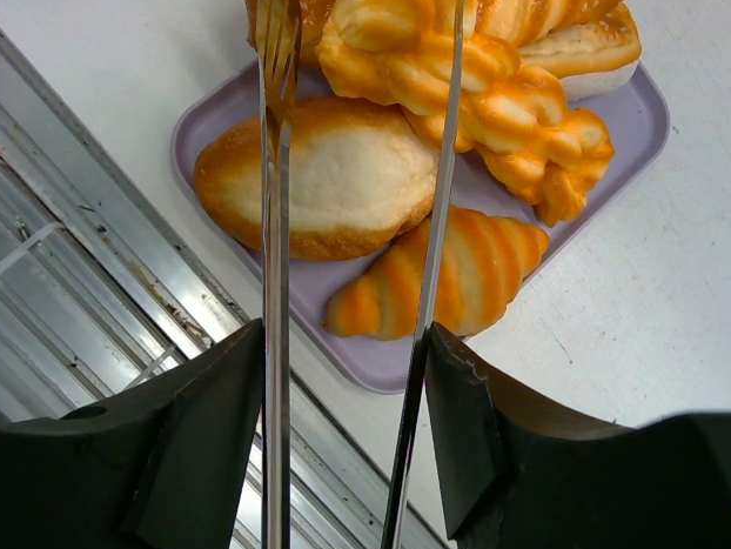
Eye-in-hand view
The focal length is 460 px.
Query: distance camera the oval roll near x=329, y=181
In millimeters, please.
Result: 236
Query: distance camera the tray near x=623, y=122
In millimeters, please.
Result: 346
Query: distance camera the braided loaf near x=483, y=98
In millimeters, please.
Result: 236
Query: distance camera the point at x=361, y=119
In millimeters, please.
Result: 236
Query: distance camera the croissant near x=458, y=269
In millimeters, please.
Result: 266
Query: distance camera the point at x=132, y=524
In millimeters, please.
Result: 66
